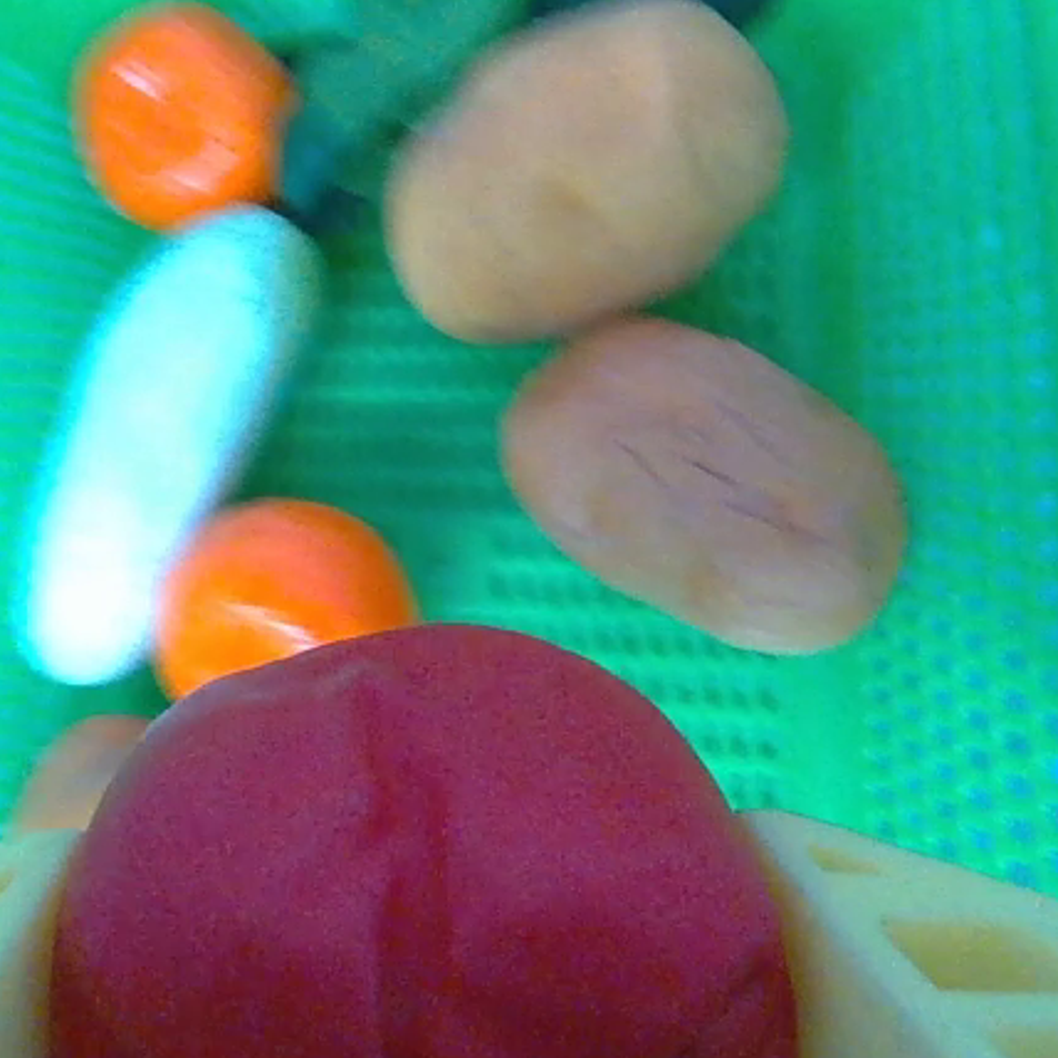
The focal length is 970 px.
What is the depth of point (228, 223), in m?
0.243
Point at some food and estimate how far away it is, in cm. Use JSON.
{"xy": [423, 856], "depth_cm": 6.9}
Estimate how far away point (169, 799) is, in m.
0.075
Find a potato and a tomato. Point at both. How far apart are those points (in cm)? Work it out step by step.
Potato: pixel (720, 493), depth ≈ 19.6 cm
Tomato: pixel (181, 97), depth ≈ 24.6 cm
Offset across the image ≈ 15.8 cm
Depth offset = 24.6 - 19.6 = 5.0 cm
Total distance = √(offset across the image² + depth offset²) = √(15.8² + 5.0²) = 16.6 cm
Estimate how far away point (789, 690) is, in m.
0.234
